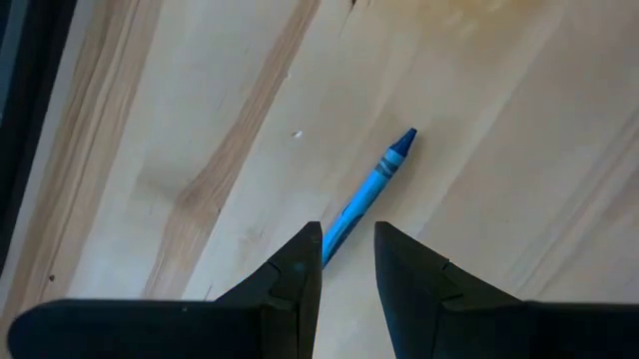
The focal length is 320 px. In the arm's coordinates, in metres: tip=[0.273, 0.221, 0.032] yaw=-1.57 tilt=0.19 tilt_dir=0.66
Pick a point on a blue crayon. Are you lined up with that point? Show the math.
Blue crayon: at (371, 191)
Where the gripper would land: (354, 206)
Offset right in the picture ≈ 0.008 m
Offset up in the picture ≈ 0.008 m
Picture right, in the arm's axes = (cos(yaw), sin(yaw)) = (cos(-1.57), sin(-1.57)) = (0.001, -1.000)
Picture up, in the arm's axes = (-sin(yaw), cos(yaw)) = (1.000, 0.001)
Move = offset right * picture right + offset up * picture up = 0.008 * (0.001, -1.000) + 0.008 * (1.000, 0.001) = (0.008, -0.008) m
Target = tip + move = (0.273, 0.221) + (0.008, -0.008) = (0.281, 0.213) m
Distance to move = sqrt(0.008^2 + (-0.008)^2) = 0.011 m
Lined up (within 0.02 m)? 0.011 < 0.02, so yes
